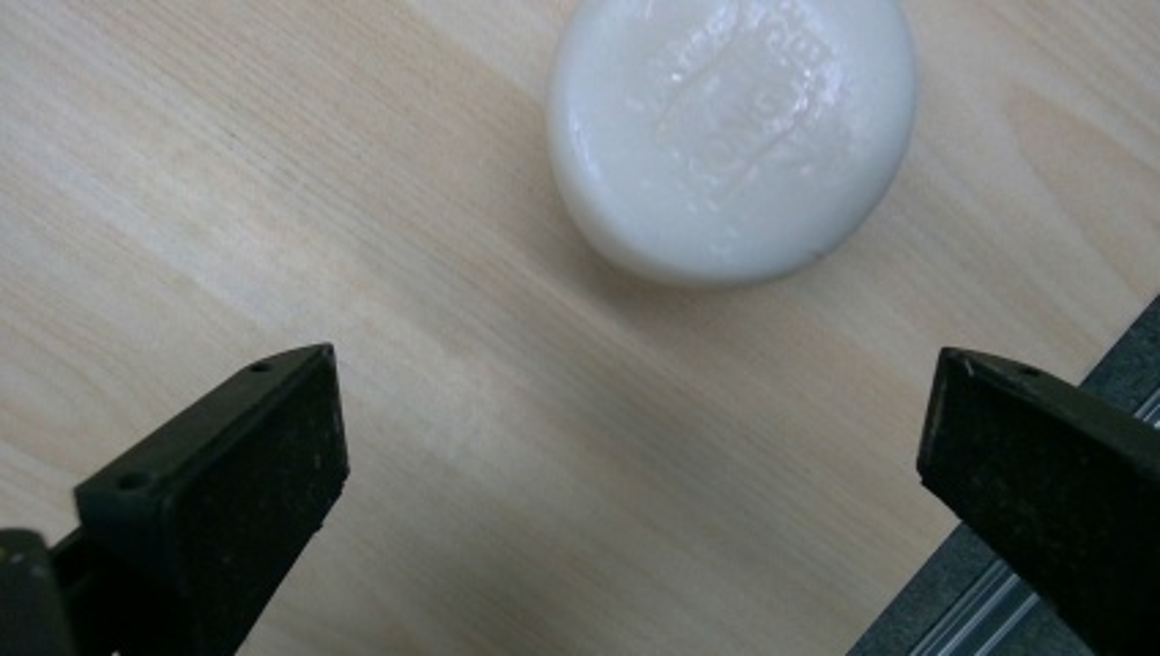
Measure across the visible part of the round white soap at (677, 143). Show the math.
Actual size ≈ 6.1 cm
Edge pixels: (551, 143), (906, 143)
Size in pixels = 906 - 551 = 355 px
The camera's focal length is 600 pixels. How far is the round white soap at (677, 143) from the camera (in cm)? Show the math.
Depth = focal length × actual size / size in pixels = 600 × 6.1 / 355 = 10.3 cm
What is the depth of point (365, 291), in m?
0.142
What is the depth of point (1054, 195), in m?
0.137
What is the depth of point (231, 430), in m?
0.066
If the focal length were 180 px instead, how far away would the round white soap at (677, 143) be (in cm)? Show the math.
Depth = focal length × actual size / size in pixels = 180 × 6.1 / 355 = 3.1 cm
